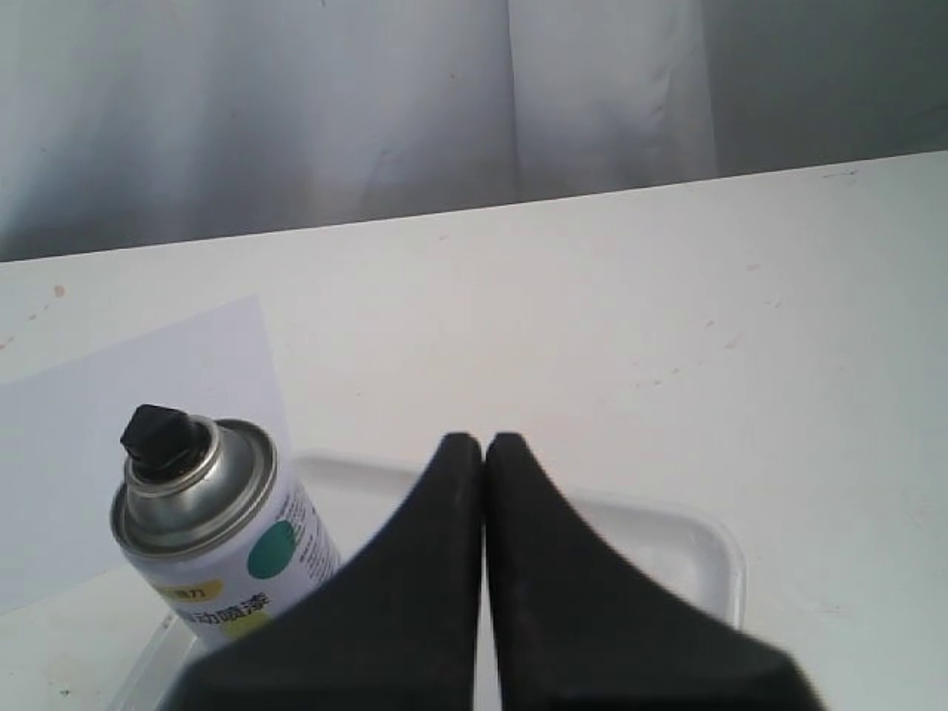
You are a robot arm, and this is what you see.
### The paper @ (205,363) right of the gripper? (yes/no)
no

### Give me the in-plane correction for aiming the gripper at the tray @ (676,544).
right 9.8 cm, then down 14.7 cm

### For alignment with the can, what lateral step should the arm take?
left 8.3 cm

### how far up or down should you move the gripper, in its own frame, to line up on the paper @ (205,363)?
down 13.1 cm

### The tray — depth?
35.1 cm

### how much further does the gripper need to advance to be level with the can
10.0 cm

